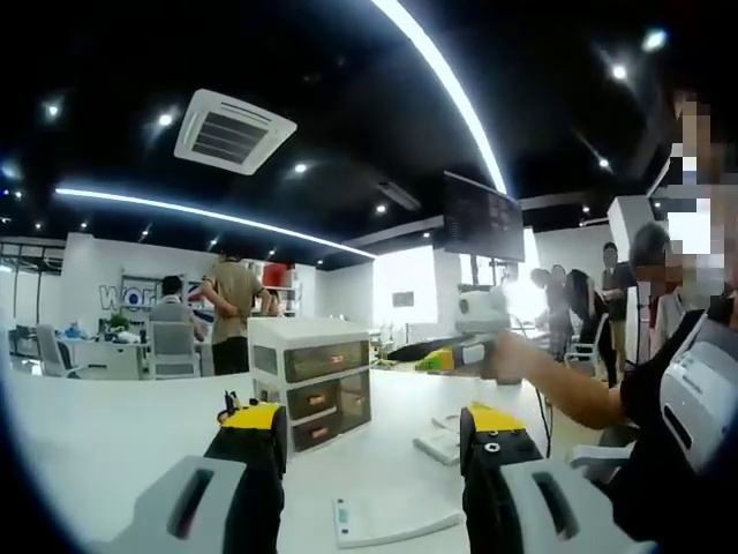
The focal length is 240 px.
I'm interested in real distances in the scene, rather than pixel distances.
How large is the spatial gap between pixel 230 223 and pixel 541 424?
491.6cm

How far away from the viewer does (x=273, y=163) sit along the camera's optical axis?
2566mm

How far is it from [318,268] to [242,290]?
459.3 centimetres

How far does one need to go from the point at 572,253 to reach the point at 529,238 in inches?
37.52

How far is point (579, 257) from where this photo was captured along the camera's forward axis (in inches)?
131.61

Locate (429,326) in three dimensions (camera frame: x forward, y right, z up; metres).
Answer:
(5.148, 1.217, -0.719)

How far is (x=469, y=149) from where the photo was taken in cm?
245.5

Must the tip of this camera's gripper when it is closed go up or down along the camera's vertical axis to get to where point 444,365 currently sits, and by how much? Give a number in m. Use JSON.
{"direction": "down", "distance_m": 0.035}

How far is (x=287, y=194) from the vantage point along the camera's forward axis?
132.24 inches

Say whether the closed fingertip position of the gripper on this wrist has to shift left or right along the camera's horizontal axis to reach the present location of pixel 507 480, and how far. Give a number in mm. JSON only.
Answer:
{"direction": "right", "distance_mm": 39}

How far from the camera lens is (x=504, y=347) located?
32.0 centimetres

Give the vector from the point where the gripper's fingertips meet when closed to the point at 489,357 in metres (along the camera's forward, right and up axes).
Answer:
(0.201, 0.176, -0.046)

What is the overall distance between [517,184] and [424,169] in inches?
58.46

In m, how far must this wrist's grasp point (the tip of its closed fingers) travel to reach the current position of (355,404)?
0.417

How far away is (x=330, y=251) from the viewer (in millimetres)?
5791

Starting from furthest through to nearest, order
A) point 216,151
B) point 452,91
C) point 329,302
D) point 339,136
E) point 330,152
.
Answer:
point 329,302, point 330,152, point 339,136, point 216,151, point 452,91

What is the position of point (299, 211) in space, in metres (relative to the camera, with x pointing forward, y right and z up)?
(3.990, -1.303, 1.425)

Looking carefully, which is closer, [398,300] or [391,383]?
[391,383]

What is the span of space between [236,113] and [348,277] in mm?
4904

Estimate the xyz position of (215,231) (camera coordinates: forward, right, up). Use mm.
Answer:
(4004, -3150, 1222)

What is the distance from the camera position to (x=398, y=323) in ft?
18.039

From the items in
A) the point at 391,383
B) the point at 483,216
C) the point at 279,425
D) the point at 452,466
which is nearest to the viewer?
the point at 279,425

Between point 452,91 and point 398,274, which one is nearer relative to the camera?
point 452,91

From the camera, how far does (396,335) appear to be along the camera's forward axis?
5.457 m

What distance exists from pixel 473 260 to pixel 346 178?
2.664m

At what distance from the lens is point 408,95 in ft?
5.506

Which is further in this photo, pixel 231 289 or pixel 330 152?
pixel 330 152
